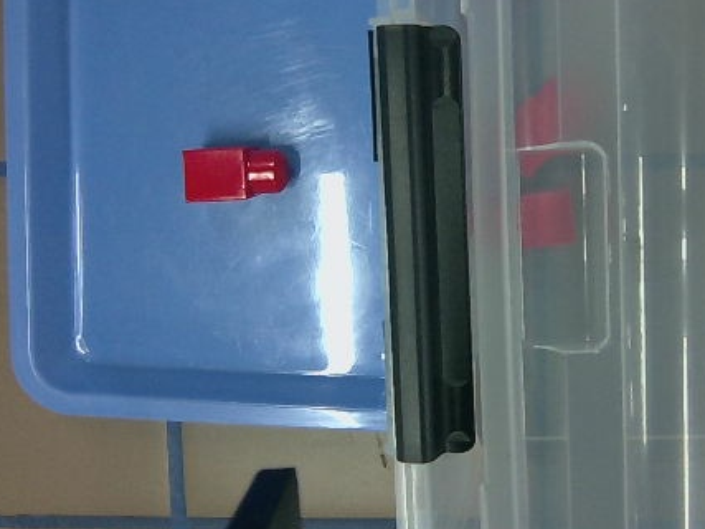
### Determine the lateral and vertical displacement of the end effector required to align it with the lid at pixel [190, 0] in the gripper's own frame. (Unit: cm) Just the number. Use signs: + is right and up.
(-18.5, 14.7)

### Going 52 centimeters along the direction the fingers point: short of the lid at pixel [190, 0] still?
nope

